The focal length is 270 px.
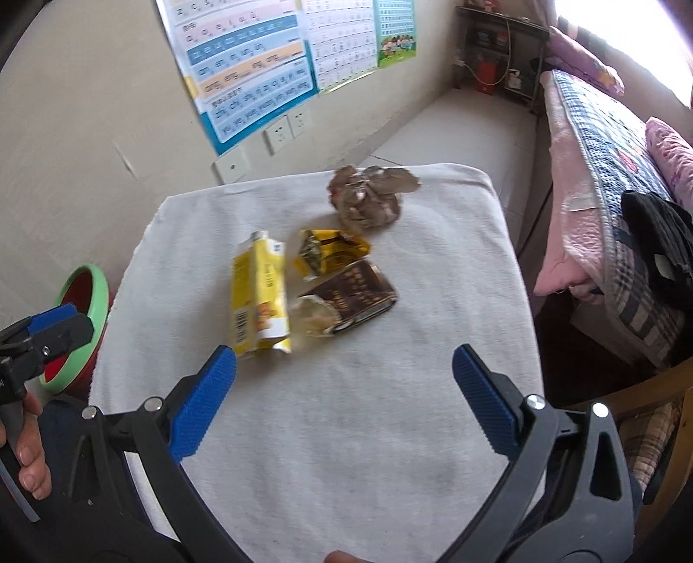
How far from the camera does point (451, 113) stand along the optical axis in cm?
131.7

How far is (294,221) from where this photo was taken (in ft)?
1.052

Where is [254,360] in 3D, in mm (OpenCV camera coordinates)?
(-86, 84, 233)

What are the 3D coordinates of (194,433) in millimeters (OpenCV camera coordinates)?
(-50, 53, 66)

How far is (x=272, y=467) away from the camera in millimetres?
178

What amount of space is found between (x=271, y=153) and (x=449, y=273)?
2.110ft

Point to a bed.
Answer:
(607, 152)

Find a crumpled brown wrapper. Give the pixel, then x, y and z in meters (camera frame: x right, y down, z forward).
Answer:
(368, 199), at (0.024, -0.073, 0.263)

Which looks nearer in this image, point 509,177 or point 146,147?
point 146,147

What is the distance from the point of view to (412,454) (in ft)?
0.571

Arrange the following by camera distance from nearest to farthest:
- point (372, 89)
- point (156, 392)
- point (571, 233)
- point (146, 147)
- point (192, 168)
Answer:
point (156, 392) < point (571, 233) < point (146, 147) < point (192, 168) < point (372, 89)

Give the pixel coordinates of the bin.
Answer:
[97,306]

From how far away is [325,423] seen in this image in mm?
198

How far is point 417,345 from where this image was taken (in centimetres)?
22.5

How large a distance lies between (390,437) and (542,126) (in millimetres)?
1780

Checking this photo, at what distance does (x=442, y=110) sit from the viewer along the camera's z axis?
4.416 ft

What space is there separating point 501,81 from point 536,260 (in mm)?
1877

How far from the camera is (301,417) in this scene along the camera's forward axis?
7.95 inches

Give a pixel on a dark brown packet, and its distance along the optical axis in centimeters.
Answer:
(355, 299), 23.8 centimeters

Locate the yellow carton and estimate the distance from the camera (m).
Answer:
[259,295], 0.209 m

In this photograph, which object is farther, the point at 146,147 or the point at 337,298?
the point at 146,147

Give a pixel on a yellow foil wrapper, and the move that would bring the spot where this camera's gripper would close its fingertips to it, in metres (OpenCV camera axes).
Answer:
(331, 256), offset (-0.014, -0.052, 0.129)

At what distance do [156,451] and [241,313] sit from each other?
0.634 feet
